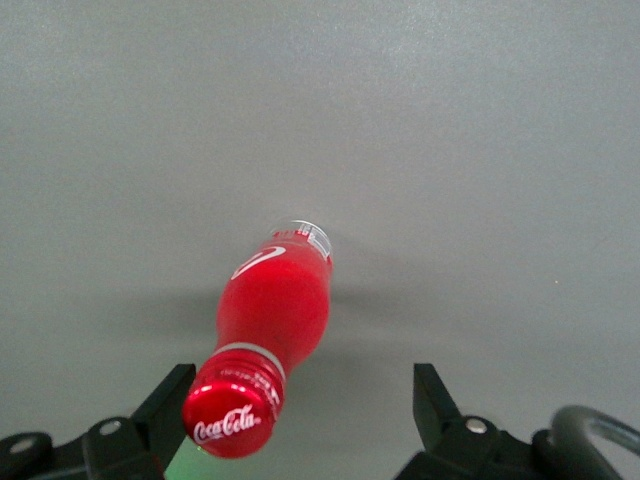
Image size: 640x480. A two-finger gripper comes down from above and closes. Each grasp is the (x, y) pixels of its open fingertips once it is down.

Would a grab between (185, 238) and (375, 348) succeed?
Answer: No

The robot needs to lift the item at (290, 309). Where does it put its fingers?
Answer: [[157, 302], [350, 392]]

